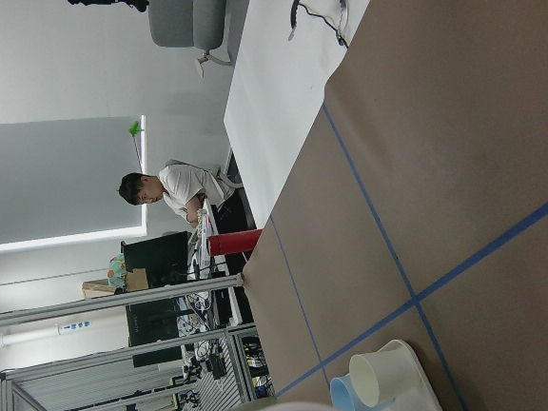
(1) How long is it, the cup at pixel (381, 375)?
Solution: 9.6 centimeters
